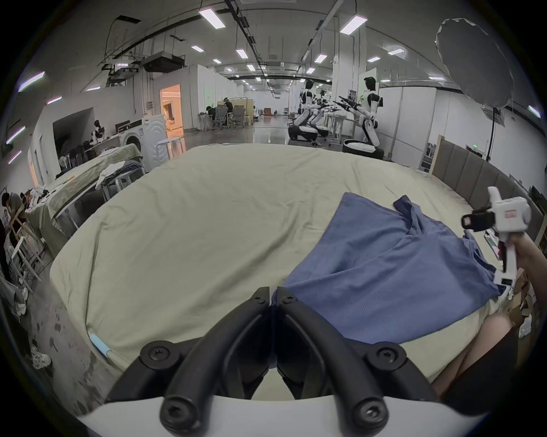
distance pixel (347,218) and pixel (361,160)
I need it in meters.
It comes to 0.728 meters.
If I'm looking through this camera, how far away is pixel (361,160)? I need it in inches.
Roughly 33.7 inches.
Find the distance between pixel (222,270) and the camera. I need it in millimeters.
229 millimeters from the camera.
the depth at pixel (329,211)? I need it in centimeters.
37.2 centimeters.
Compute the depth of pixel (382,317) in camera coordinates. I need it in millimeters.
Around 129 millimeters.
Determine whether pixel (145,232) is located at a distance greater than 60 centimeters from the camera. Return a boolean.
False
